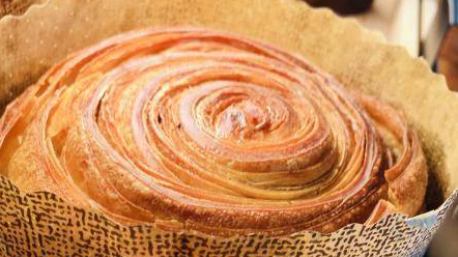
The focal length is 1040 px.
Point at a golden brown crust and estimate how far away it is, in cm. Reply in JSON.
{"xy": [207, 139], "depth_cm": 38.7}
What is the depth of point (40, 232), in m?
0.356
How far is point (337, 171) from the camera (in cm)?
39.4
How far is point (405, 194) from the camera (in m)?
0.393
